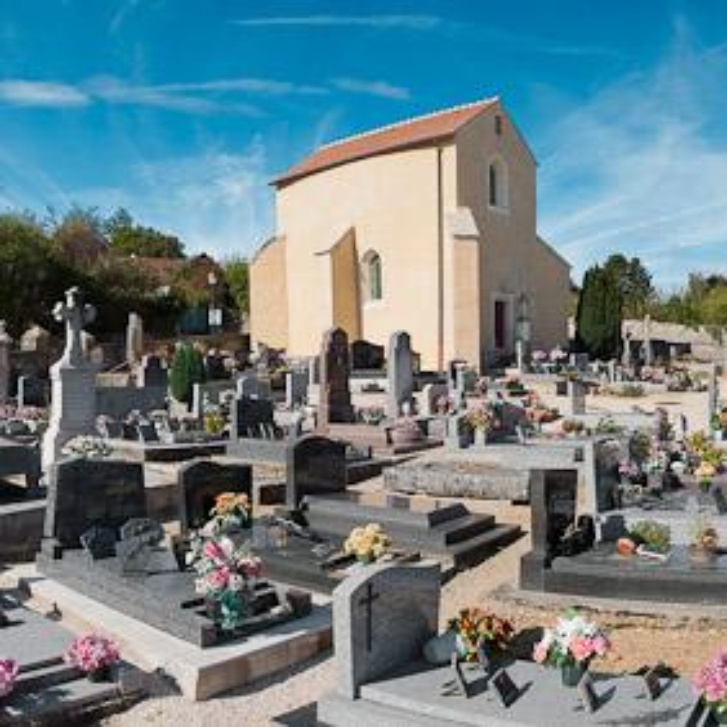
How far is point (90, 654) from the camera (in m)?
6.914
